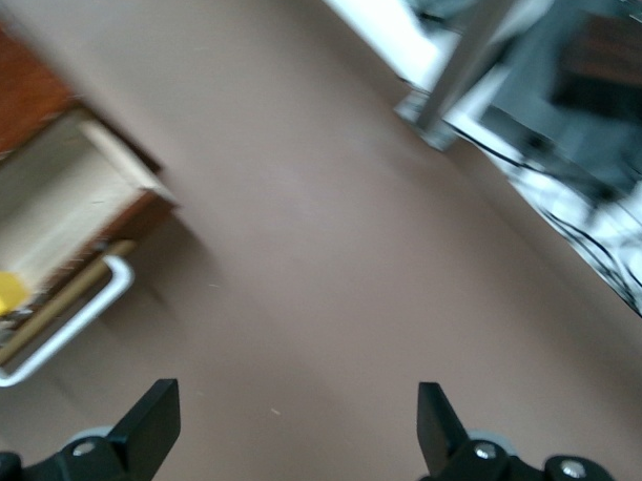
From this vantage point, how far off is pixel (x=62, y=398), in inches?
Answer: 21.3
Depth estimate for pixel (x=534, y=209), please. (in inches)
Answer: 22.6
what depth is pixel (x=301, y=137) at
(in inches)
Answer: 23.2
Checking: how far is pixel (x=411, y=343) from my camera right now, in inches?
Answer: 21.6
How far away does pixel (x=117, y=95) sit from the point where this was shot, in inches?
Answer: 23.5
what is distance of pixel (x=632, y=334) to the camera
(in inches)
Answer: 21.6
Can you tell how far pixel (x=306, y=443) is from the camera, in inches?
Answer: 20.9
